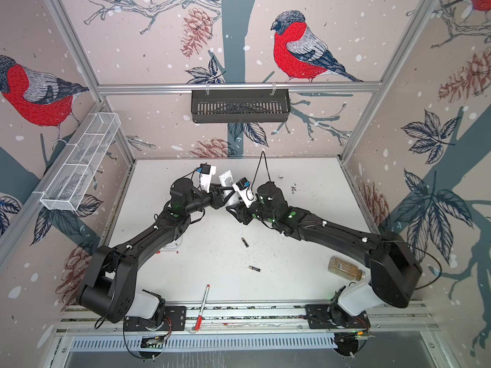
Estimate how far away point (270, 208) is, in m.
0.635
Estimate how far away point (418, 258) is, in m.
0.779
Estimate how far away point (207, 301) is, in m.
0.799
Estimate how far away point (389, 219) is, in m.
0.924
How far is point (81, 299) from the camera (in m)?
0.440
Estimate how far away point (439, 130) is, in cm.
68.7
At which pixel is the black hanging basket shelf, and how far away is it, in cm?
(208, 105), 97.8 cm
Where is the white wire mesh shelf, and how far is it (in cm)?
(94, 143), 88.8 cm
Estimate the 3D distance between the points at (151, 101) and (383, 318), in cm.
124.8
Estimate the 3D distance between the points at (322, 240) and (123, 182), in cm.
105.5
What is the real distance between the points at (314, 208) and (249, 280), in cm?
45.9
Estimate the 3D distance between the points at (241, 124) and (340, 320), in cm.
88.9
